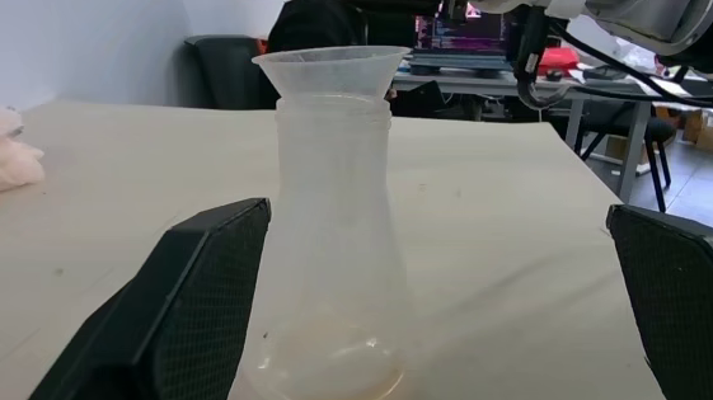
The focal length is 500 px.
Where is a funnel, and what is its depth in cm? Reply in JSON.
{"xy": [360, 71], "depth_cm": 16.2}
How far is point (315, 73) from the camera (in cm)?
15.9
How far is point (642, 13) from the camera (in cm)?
28.1
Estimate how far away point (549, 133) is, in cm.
68.3
